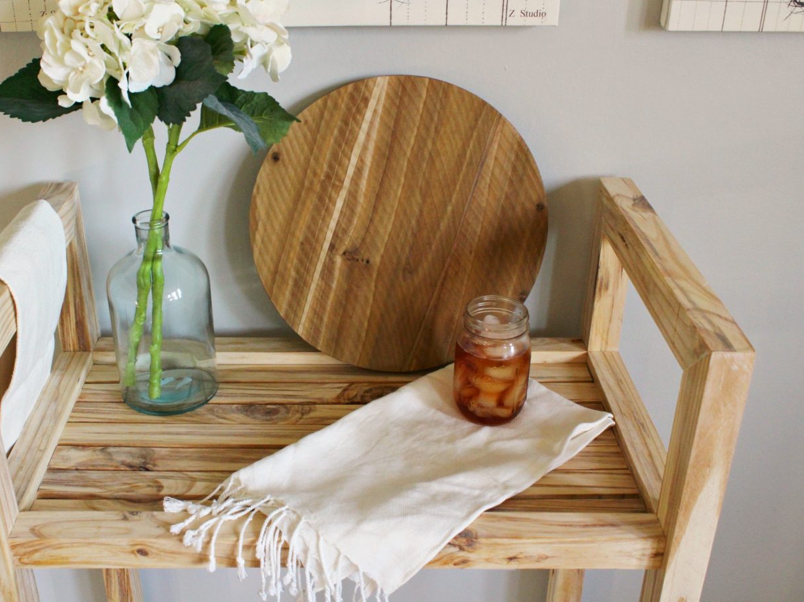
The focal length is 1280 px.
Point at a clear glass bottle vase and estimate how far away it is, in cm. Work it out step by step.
Position in the image: (175, 326)
Edges: (149, 210), (174, 412)
Span in pixels = √((174 - 149)² + (412 - 210)²) = 204 px
Actual span ≈ 22.0 cm
Depth = focal length · actual span / span in pixels = 1280 · 22.0 / 204 = 138.0 cm
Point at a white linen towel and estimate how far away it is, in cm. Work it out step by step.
Position in the image: (385, 486)
Edges: (198, 550), (610, 415)
Span in pixels = √((610 - 198)² + (550 - 415)²) = 434 px
Actual span ≈ 42.3 cm
Depth = focal length · actual span / span in pixels = 1280 · 42.3 / 434 = 124.8 cm
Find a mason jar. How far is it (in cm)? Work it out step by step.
Position in the image: (492, 359)
Edges: (487, 424), (497, 296)
Span in pixels = √((497 - 487)² + (424 - 296)²) = 128 px
Actual span ≈ 13.1 cm
Depth = focal length · actual span / span in pixels = 1280 · 13.1 / 128 = 131.0 cm
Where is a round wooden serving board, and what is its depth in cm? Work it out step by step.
Position in the image: (396, 219)
Edges: (284, 317), (506, 121)
Span in pixels = √((506 - 284)² + (317 - 121)²) = 296 px
Actual span ≈ 33.0 cm
Depth = focal length · actual span / span in pixels = 1280 · 33.0 / 296 = 142.7 cm
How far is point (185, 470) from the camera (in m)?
1.289
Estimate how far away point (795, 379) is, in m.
1.549
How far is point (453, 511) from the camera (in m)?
1.203
